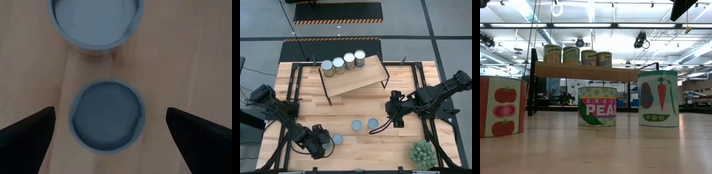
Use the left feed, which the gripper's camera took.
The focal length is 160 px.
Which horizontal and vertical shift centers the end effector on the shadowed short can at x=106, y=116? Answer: 0 centimeters to the left / 2 centimeters down
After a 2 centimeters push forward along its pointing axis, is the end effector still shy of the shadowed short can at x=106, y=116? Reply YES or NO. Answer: YES
